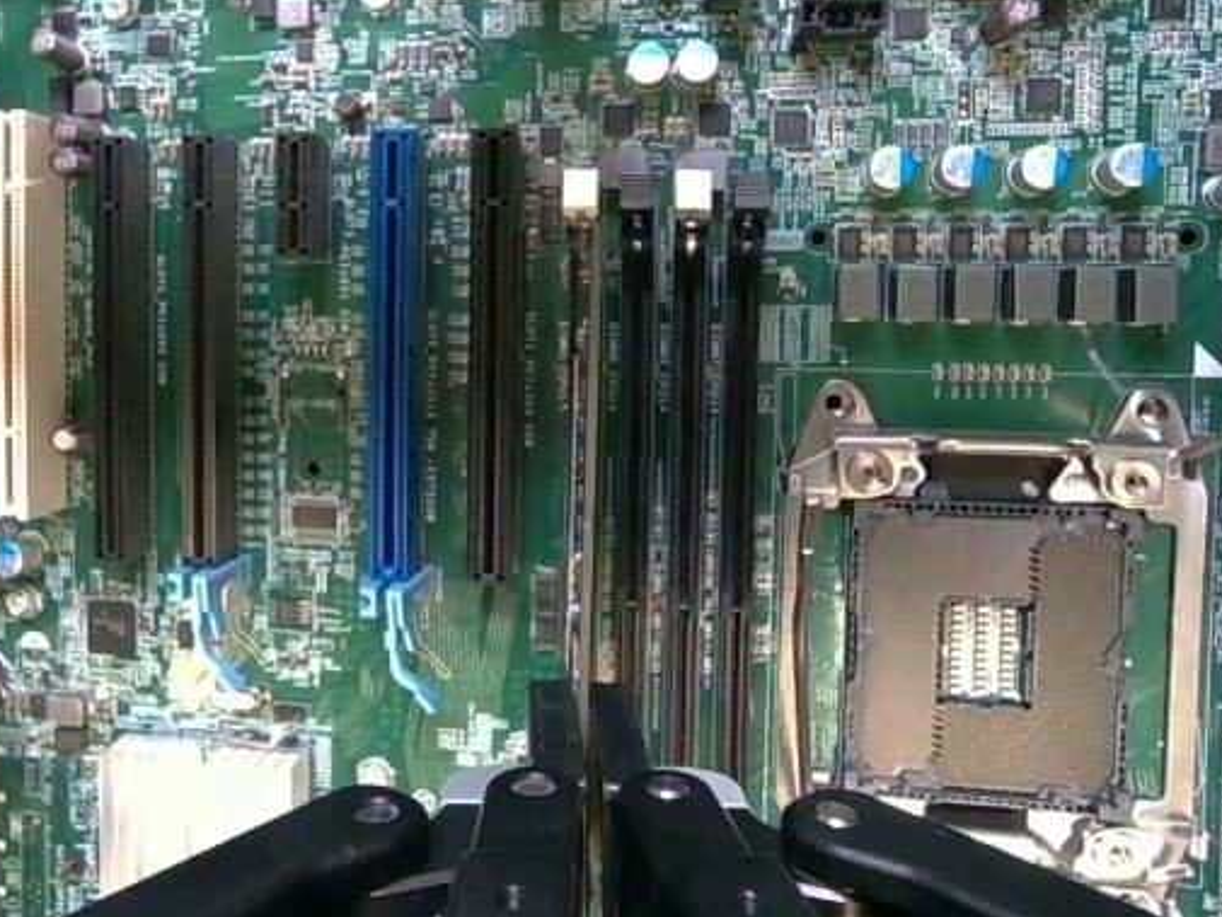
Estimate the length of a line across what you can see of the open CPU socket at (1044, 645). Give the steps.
Real size: about 7.6 cm
Edge pixels: (786, 636), (1199, 651)
Size in pixels = sqrt((1199 - 786)^2 + (651 - 636)^2) = 413 px
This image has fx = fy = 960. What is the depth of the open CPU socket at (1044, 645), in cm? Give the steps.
Depth = focal length * real size / size in pixels = 960 * 7.6 / 413 = 17.7 cm
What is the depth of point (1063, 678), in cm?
18.0
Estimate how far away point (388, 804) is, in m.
0.094
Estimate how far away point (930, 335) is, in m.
0.183
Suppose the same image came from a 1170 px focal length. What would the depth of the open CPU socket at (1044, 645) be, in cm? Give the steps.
Depth = focal length * real size / size in pixels = 1170 * 7.6 / 413 = 21.5 cm
